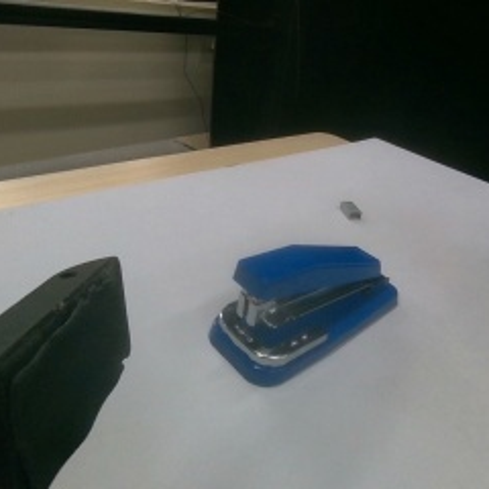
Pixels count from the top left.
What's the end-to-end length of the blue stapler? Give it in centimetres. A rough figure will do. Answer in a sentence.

In the real world, the longest dimension of the blue stapler is about 11 centimetres.

